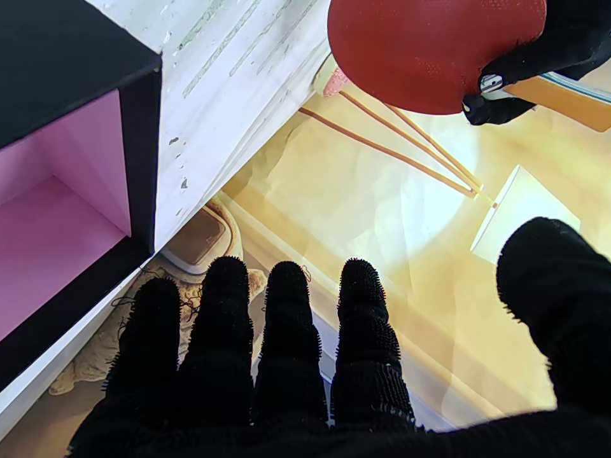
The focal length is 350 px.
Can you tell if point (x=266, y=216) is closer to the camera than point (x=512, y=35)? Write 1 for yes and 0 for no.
0
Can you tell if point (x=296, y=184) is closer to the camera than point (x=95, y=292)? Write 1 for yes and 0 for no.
0
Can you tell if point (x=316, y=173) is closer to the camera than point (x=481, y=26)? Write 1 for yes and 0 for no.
0
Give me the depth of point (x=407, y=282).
58.8 cm
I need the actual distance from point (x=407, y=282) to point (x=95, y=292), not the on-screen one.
50.5 cm
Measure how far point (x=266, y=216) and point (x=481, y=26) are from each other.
38.6 cm
